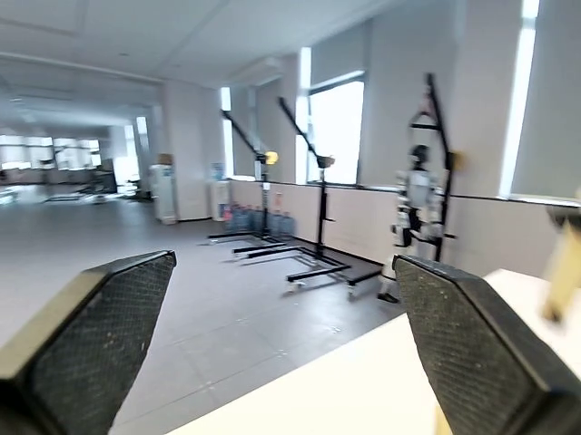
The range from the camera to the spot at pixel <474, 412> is 6.0 cm.
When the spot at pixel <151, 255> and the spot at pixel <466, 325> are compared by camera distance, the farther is the spot at pixel <151, 255>.
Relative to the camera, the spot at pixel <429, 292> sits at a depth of 7.6 cm.
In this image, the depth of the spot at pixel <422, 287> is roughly 8.0 cm.
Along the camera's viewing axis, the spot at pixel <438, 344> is 7.2 cm out.
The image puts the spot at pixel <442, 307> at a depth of 7.1 cm.
